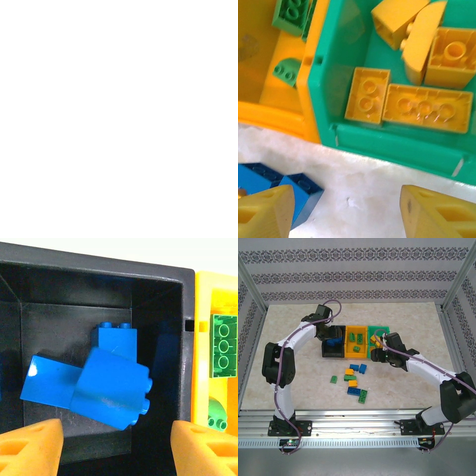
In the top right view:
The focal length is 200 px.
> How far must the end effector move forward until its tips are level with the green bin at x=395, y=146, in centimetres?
Around 5.1 cm forward.
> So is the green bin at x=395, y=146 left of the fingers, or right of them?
Pretty sure it's right.
